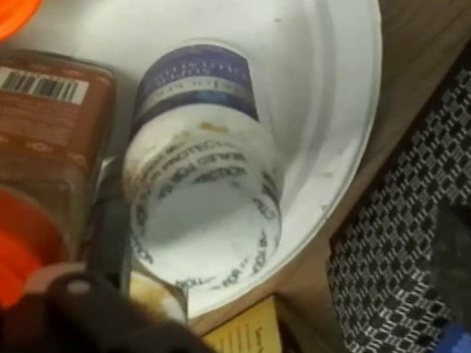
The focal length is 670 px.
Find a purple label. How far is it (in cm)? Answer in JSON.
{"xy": [197, 80], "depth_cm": 19.9}
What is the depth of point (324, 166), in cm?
23.6
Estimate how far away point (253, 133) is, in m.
0.182
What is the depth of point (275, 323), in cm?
27.0
